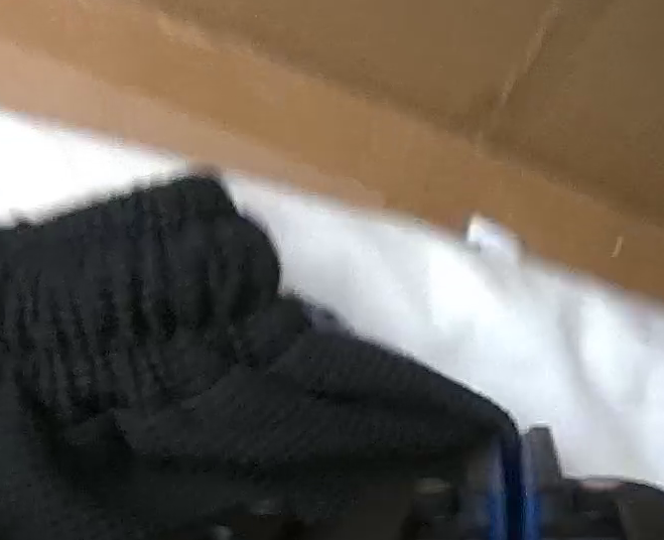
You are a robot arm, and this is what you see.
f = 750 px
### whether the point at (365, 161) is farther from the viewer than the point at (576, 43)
Yes.

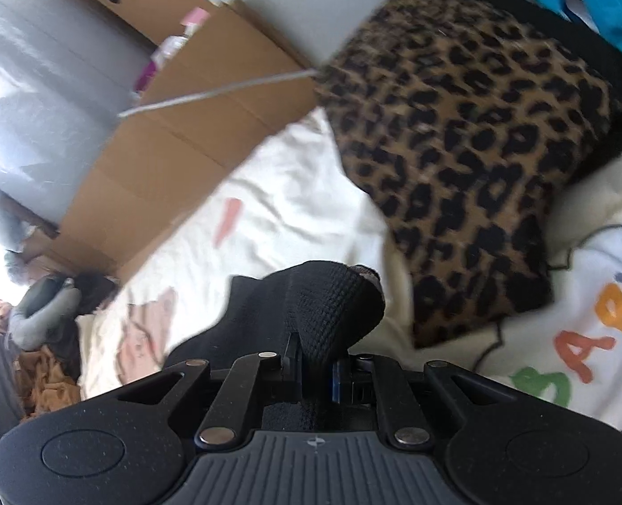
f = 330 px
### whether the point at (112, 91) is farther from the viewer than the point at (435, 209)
Yes.

